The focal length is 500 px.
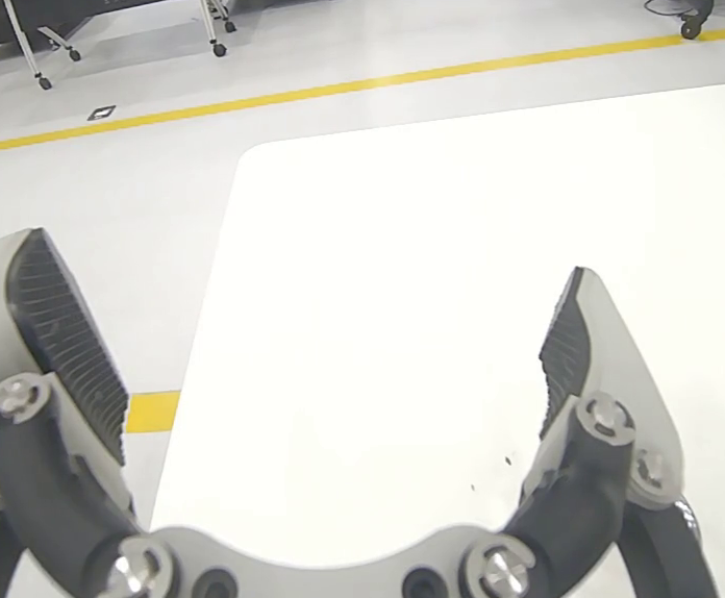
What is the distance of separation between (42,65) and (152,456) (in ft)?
9.585

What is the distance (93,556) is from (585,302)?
10.2 centimetres

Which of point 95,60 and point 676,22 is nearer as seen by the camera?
point 676,22

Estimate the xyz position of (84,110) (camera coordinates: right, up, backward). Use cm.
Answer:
(-136.6, 91.8, -227.3)

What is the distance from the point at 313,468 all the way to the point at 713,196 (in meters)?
0.367

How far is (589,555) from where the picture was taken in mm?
73

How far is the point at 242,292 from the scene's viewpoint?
391mm

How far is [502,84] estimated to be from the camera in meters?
1.868

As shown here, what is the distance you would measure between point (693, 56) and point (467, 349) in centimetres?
211.6

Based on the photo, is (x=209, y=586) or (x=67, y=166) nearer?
(x=209, y=586)

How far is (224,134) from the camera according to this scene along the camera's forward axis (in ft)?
6.237

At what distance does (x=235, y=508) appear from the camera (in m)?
0.291

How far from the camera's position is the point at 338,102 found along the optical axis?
195.3 cm

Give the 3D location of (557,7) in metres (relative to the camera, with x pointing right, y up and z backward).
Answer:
(0.935, 1.379, -2.259)

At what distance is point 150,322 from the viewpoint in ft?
4.423

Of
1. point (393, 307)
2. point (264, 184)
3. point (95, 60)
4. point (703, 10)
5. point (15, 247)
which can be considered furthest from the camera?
point (95, 60)

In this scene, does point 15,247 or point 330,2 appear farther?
point 330,2

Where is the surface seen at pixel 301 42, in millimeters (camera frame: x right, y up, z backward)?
(-309, 1315, -2419)

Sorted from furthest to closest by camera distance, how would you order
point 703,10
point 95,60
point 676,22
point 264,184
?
1. point 95,60
2. point 676,22
3. point 703,10
4. point 264,184

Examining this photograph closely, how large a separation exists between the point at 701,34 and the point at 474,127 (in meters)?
2.078

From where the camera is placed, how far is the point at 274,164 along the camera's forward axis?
49.4 cm

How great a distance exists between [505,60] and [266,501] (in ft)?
7.021

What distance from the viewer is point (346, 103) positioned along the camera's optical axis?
194.6 cm
